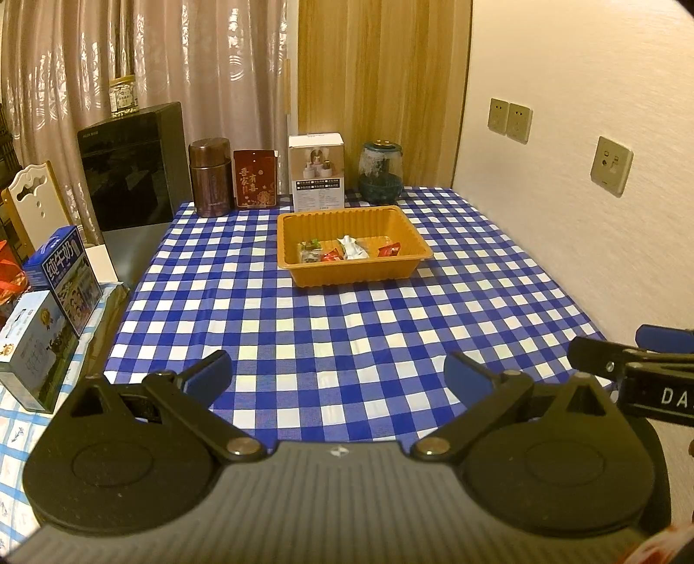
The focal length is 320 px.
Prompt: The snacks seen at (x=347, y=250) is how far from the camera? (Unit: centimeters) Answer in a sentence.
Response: The snacks seen at (x=347, y=250) lies at roughly 64 centimeters from the camera.

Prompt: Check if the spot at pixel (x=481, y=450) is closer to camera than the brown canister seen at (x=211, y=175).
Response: yes

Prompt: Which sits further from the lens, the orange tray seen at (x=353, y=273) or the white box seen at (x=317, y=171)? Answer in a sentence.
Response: Between the white box seen at (x=317, y=171) and the orange tray seen at (x=353, y=273), the object deeper in the scene is the white box.

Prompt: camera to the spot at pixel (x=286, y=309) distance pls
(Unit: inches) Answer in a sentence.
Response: The spot at pixel (x=286, y=309) appears at a camera distance of 21 inches.

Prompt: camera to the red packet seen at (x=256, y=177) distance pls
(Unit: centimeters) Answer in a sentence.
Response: The camera is separated from the red packet seen at (x=256, y=177) by 79 centimeters.

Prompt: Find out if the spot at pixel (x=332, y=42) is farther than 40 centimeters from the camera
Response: yes

